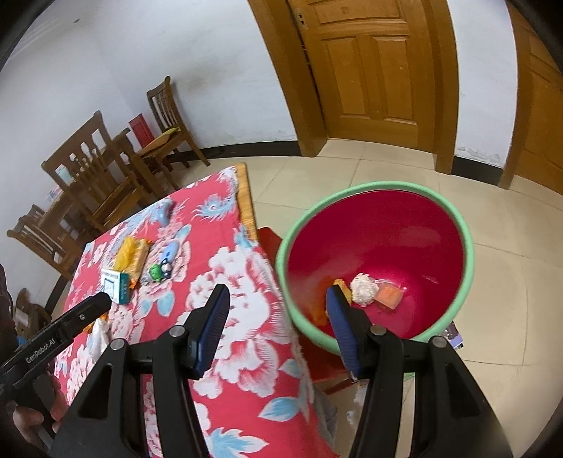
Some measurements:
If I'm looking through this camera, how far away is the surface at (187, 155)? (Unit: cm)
201.0 cm
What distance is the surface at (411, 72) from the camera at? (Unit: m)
0.783 m
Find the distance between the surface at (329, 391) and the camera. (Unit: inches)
20.2 in
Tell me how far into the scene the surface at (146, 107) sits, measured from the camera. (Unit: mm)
1679 mm
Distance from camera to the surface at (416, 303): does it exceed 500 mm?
no
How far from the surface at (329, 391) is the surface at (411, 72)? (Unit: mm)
1519 mm
